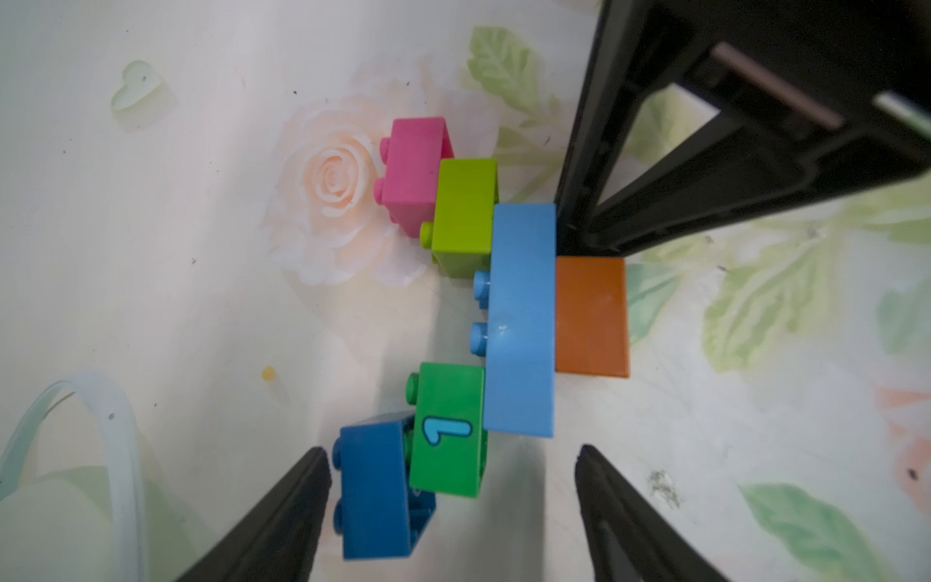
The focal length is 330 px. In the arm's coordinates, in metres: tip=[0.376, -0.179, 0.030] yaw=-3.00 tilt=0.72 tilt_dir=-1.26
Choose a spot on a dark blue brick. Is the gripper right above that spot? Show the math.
Dark blue brick: pixel (375, 493)
Going straight down, the gripper lands at: (456, 466)
Offset right in the image ≈ -0.023 m
Offset up in the image ≈ -0.008 m
Image right, in the arm's axes = (cos(yaw), sin(yaw)) = (cos(-3.00), sin(-3.00)) = (-0.990, -0.141)
Image up, in the arm's axes = (-sin(yaw), cos(yaw)) = (0.141, -0.990)
Move = offset right × image right + offset up × image up = -0.023 × (-0.990, -0.141) + (-0.008) × (0.141, -0.990) = (0.022, 0.011) m
Goal = tip + move = (0.376, -0.179) + (0.022, 0.011) = (0.398, -0.168) m
Distance to move = √(0.022² + 0.011²) = 0.025 m
Lined up (within 0.02 m)? 0.025 ≥ 0.02, so no
